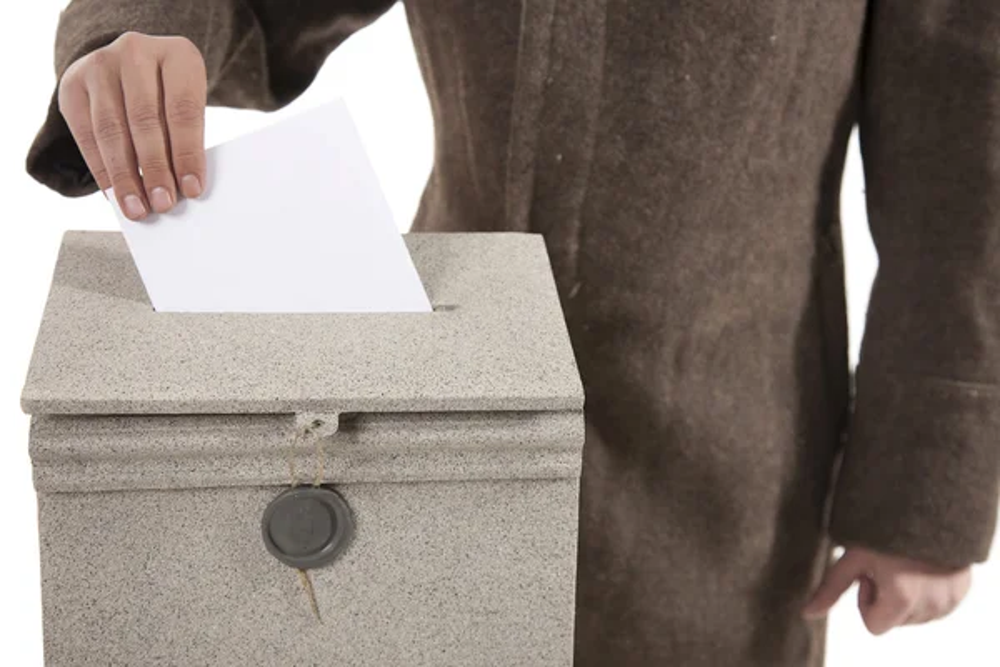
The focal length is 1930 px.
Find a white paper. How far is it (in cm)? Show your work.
Pixel: (282, 230)
Opposite edges: (129, 247), (392, 220)
Size in the image = √((392 − 129)² + (247 − 220)²) = 264 px
Physical size ≈ 15.4 cm
Distance = focal length × physical size ÷ size in the image = 1930 × 15.4 ÷ 264 = 112.6 cm
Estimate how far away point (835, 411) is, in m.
1.52
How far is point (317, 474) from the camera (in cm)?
106.2
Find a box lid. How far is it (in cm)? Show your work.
Pixel: (307, 352)
Opposite edges: (37, 347), (567, 337)
Size in the image = √((567 − 37)² + (347 − 337)²) = 530 px
Physical size ≈ 29.7 cm
Distance = focal length × physical size ÷ size in the image = 1930 × 29.7 ÷ 530 = 108.2 cm
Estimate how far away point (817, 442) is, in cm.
150.9
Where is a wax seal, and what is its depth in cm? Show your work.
Pixel: (307, 527)
Opposite edges: (264, 536), (352, 517)
Size in the image = √((352 − 264)² + (536 − 517)²) = 90 px
Physical size ≈ 5.0 cm
Distance = focal length × physical size ÷ size in the image = 1930 × 5.0 ÷ 90 = 107.2 cm
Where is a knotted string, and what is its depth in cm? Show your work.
Pixel: (317, 482)
Opposite edges: (307, 424), (317, 621)
Size in the image = √((317 − 307)² + (621 − 424)²) = 197 px
Physical size ≈ 10.6 cm
Distance = focal length × physical size ÷ size in the image = 1930 × 10.6 ÷ 197 = 103.8 cm
